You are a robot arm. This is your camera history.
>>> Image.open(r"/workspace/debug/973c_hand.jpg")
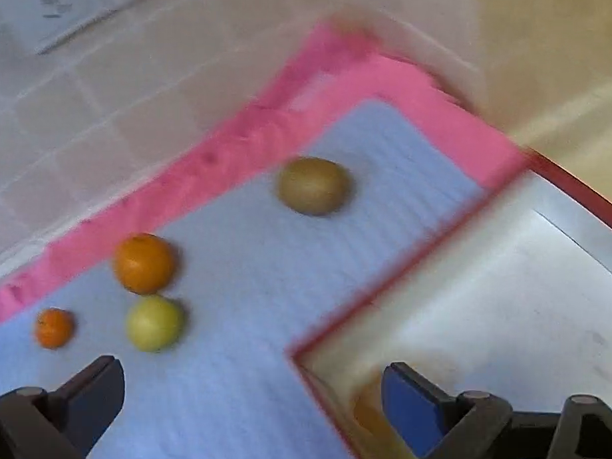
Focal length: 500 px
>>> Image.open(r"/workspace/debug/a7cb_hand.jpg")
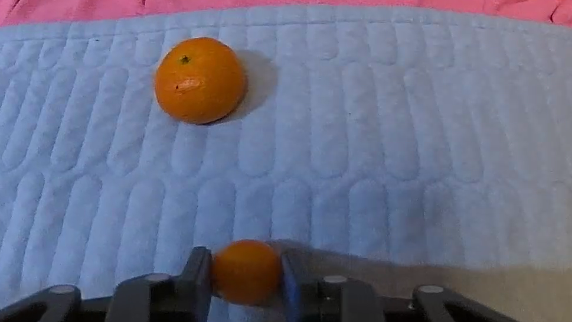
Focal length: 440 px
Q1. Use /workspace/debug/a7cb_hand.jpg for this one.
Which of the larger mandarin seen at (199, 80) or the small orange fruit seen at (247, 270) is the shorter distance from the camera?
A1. small orange fruit

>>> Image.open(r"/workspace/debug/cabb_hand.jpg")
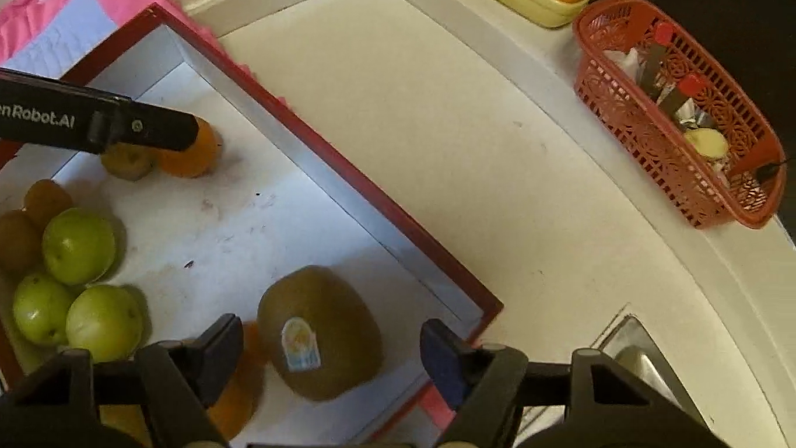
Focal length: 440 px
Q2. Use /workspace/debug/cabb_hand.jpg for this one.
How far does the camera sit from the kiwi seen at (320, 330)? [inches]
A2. 7.5

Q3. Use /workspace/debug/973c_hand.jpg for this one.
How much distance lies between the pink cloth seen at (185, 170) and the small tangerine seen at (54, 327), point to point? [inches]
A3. 8.3

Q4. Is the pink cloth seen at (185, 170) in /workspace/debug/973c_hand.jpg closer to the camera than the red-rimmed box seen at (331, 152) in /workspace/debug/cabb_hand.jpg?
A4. Nope

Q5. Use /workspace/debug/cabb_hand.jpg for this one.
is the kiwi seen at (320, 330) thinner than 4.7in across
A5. Yep

